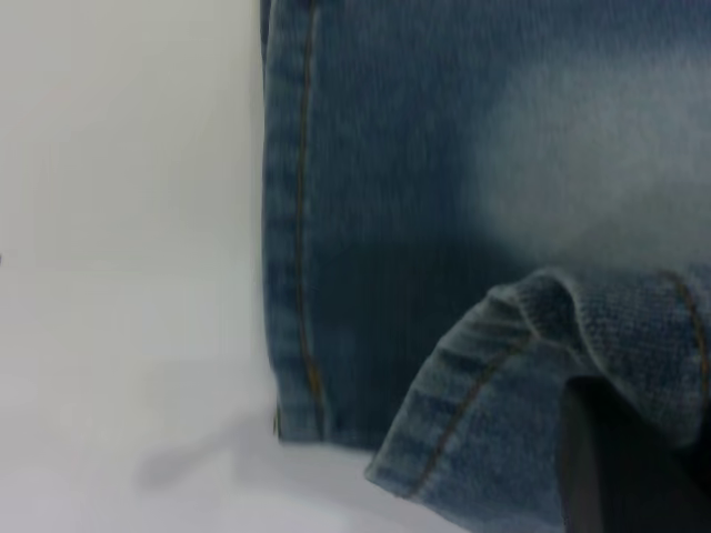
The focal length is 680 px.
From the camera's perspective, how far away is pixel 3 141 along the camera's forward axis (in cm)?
30.1

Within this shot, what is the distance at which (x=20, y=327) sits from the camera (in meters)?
0.279

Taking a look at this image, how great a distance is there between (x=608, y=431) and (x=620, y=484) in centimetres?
1.5

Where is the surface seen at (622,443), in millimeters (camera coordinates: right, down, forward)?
(38, 25, 101)

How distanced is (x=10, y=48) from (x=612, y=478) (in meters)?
0.318

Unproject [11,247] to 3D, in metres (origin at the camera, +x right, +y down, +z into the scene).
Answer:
(-0.149, -0.012, 0.292)

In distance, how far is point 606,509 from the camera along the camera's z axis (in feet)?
0.281

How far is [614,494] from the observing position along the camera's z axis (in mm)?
89

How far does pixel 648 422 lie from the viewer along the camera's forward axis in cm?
10.8

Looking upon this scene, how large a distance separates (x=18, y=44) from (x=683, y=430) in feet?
1.032

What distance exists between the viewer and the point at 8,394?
274mm

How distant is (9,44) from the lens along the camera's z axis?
0.310 m

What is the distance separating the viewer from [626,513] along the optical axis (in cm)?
8.4

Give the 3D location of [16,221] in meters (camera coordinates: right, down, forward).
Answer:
(-0.148, -0.023, 0.293)

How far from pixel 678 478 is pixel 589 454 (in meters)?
0.013

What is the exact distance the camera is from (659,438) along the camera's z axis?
10.3 cm
